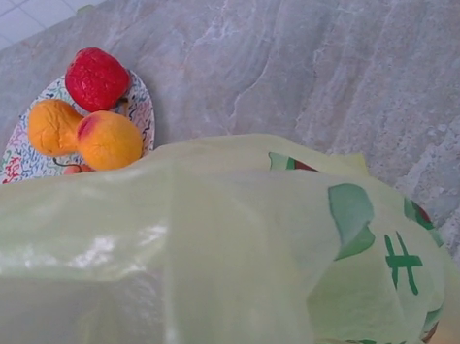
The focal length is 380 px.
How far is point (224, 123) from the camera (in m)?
0.371
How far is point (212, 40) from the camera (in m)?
0.407
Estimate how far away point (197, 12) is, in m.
0.429
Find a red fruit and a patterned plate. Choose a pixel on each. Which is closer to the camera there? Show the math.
Red fruit: at (96, 78), depth: about 39.3 cm
Patterned plate: at (20, 164), depth: about 49.9 cm
Depths: 39.3 < 49.9
Answer: red fruit
